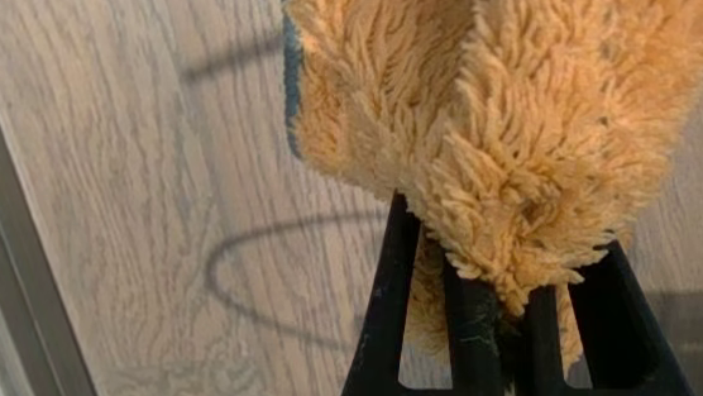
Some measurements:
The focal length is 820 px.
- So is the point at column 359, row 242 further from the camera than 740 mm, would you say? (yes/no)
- no
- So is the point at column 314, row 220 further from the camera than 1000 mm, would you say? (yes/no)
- no
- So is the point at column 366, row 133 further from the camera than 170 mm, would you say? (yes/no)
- no
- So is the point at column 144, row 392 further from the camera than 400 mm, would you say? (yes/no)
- yes
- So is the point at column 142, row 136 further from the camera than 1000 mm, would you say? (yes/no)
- no
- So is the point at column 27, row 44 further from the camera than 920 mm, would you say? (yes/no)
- no
